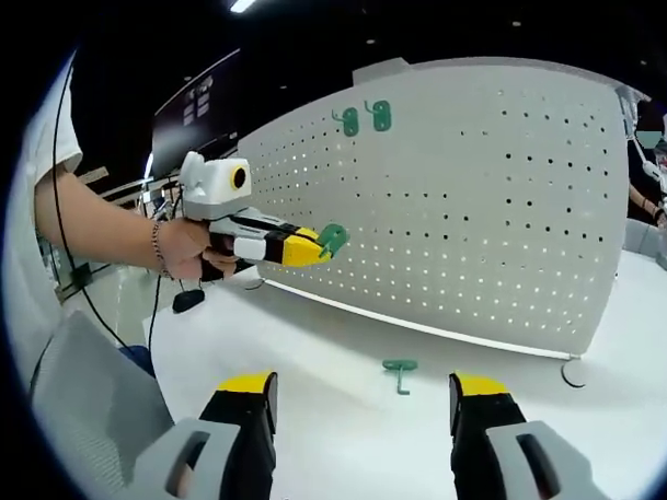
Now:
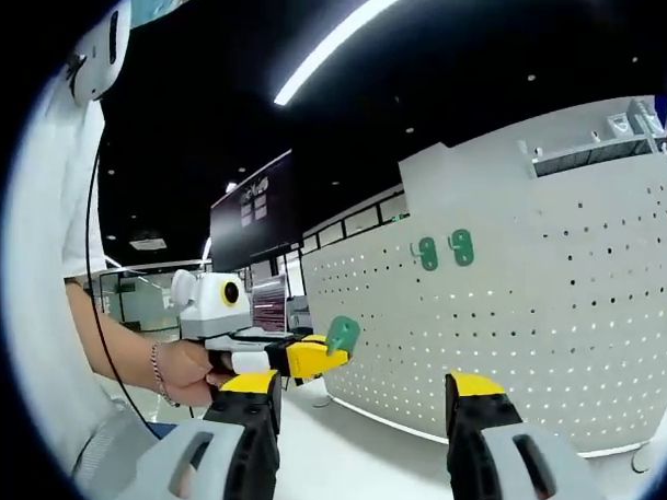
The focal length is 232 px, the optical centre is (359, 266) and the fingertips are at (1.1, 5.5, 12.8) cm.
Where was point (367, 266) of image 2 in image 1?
[295, 138]
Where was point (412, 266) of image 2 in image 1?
[335, 134]
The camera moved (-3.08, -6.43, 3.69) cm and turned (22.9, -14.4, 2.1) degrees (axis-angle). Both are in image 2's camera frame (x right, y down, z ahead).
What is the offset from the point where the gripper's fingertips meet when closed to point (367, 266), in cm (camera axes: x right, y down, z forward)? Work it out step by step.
Same point in image 1: (295, 138)
Lens distortion: too large to triangulate
Depth ~ 39.1 cm
Right of the camera = (x - centre x) * depth / focal length = (367 - 359) * 39.1 / 232 = 1.3 cm
Down from the camera = (y - centre y) * depth / focal length = (266 - 266) * 39.1 / 232 = 0.0 cm
Offset = (right, down, depth) - fingertips = (1.3, 0.0, 39.1) - (1.1, 5.5, 12.8) = (0.2, -5.5, 26.3) cm
Would closing now pinch that exact spot? no
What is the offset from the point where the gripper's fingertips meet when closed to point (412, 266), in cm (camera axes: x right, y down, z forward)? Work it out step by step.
Same point in image 1: (335, 134)
Lens distortion: too large to triangulate
Depth ~ 32.5 cm
Right of the camera = (x - centre x) * depth / focal length = (412 - 359) * 32.5 / 232 = 7.4 cm
Down from the camera = (y - centre y) * depth / focal length = (266 - 266) * 32.5 / 232 = 0.0 cm
Offset = (right, down, depth) - fingertips = (7.4, 0.0, 32.5) - (1.1, 5.5, 12.8) = (6.3, -5.5, 19.7) cm
Would closing now pinch that exact spot? no
